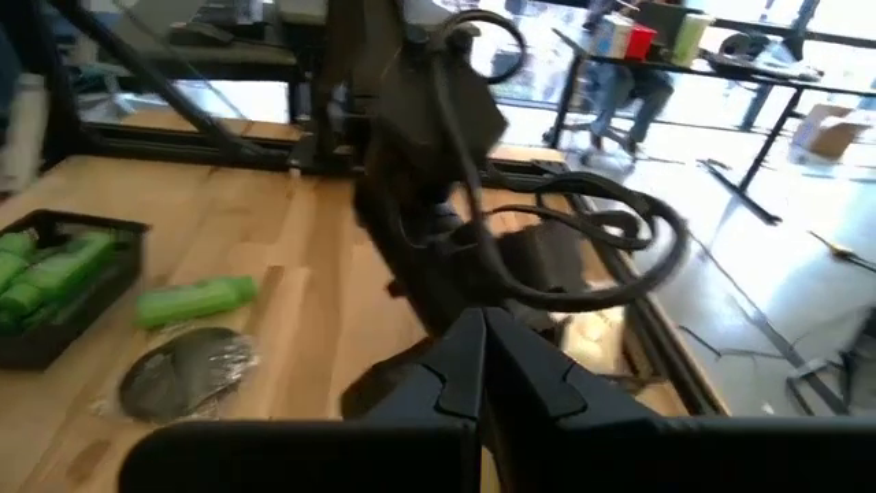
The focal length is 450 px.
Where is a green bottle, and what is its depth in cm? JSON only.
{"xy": [178, 303], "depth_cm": 39.5}
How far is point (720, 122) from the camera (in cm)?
362.4
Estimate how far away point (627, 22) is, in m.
2.120
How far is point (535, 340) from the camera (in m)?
0.085
